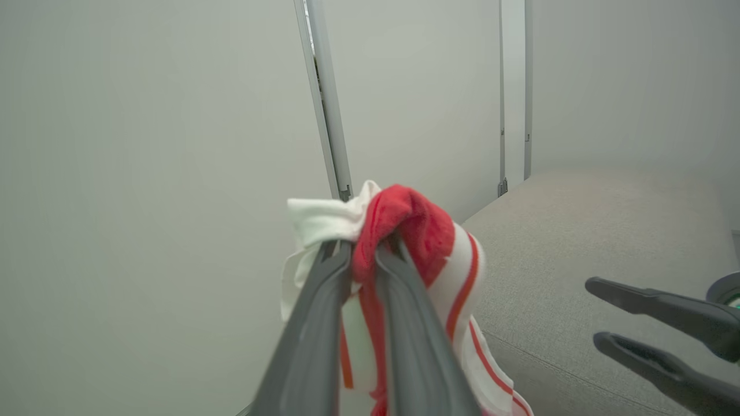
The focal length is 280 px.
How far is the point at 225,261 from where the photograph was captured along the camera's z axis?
602mm

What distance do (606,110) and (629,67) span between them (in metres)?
0.160

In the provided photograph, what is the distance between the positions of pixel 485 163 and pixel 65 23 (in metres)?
1.455

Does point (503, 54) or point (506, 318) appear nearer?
point (506, 318)

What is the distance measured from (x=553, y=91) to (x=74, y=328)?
1.601 metres

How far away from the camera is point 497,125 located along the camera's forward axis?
1.432 m

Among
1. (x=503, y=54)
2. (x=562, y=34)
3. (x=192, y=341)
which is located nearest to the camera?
(x=192, y=341)

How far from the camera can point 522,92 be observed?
1.263 metres

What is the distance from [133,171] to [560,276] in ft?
2.555

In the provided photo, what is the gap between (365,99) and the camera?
809 millimetres

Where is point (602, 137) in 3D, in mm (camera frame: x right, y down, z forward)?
(917, -249, 1088)

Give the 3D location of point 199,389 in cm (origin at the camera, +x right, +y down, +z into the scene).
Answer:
(-37.2, 41.2, 59.3)

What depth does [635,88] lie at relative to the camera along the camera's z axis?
0.967 meters

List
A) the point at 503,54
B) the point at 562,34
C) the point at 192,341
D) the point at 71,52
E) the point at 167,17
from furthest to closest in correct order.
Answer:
the point at 503,54 → the point at 562,34 → the point at 192,341 → the point at 167,17 → the point at 71,52

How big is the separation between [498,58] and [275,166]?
1216mm

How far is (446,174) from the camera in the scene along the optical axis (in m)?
1.172

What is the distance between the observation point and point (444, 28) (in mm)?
1006

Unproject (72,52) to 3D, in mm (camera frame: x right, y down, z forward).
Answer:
(-448, -222, 394)

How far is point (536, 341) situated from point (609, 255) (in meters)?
0.273

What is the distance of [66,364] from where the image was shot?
431mm

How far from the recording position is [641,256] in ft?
1.708

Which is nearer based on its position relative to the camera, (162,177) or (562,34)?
(162,177)

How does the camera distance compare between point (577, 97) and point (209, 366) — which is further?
point (577, 97)
